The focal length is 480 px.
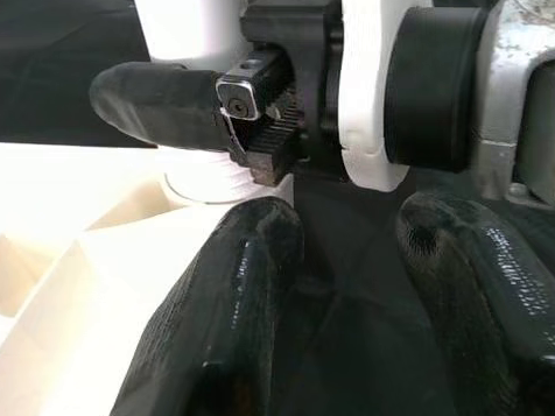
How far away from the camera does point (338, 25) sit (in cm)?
11.5

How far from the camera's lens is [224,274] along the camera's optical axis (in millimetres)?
68

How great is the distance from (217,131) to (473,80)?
0.070 meters

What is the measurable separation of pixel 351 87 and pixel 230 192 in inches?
2.79

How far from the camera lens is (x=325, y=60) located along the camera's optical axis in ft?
0.382

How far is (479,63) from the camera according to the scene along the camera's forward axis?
0.105 metres

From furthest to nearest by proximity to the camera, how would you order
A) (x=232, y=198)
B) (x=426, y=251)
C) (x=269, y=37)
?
(x=232, y=198) > (x=269, y=37) > (x=426, y=251)

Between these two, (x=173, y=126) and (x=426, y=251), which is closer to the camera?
(x=426, y=251)

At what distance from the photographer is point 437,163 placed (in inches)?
4.52

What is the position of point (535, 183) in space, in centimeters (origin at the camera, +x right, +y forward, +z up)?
(6.0, 10.6, 0.6)

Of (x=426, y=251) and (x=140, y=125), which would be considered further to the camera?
(x=140, y=125)

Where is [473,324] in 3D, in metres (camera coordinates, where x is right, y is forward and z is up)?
(0.028, 0.066, -0.016)

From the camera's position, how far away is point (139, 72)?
15.1 centimetres

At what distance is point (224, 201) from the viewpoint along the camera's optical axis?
172 millimetres

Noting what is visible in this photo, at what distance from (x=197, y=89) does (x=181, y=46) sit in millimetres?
23

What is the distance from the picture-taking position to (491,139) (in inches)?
4.28

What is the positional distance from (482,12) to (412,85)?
0.025m

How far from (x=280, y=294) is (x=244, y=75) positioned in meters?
0.059

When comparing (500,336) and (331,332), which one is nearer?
(500,336)

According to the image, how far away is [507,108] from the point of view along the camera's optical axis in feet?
0.336

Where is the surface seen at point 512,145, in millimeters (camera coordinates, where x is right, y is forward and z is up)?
(56, 108, 15)

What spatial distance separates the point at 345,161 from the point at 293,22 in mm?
38

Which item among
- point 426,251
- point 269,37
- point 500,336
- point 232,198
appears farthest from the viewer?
point 232,198
